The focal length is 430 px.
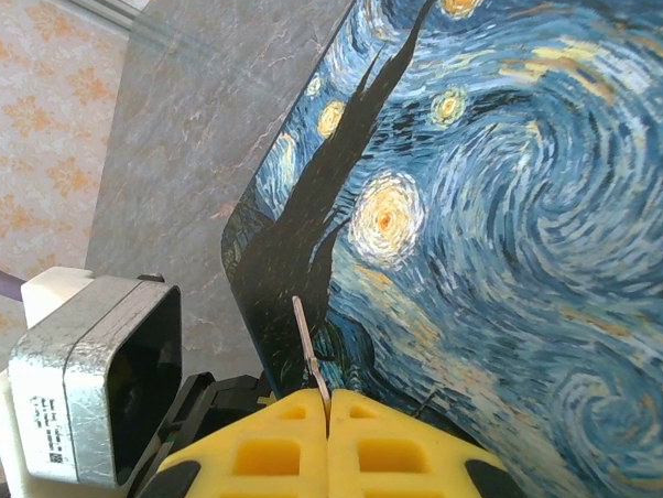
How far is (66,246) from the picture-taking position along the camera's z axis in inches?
24.41

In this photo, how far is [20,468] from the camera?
102 mm

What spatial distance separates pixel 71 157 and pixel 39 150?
40 mm

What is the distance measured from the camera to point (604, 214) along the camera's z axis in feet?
0.23

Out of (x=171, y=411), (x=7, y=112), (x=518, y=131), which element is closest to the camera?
(x=518, y=131)

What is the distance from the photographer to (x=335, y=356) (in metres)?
0.11

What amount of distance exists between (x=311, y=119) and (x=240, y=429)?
94 millimetres

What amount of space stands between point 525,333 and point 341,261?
0.168 ft

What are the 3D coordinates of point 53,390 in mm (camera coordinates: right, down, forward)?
(-60, 30, 92)

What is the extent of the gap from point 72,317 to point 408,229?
83mm

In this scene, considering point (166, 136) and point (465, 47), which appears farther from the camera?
point (166, 136)

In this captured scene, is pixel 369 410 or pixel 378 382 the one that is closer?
pixel 369 410

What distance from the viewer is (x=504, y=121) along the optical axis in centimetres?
8.7

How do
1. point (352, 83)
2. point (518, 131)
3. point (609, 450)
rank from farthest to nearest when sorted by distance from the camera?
point (352, 83) > point (518, 131) > point (609, 450)

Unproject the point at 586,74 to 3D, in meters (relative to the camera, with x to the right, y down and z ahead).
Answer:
(0.045, -0.031, 0.075)

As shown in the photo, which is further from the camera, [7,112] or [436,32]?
[7,112]

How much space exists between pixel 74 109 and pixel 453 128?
69.1 centimetres

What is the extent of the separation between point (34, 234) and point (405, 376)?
659 millimetres

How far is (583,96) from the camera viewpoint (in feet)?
0.25

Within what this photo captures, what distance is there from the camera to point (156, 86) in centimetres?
49.0

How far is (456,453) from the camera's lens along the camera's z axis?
0.07m

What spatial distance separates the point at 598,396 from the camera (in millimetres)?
66

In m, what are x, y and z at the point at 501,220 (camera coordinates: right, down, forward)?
(0.033, -0.005, 0.084)
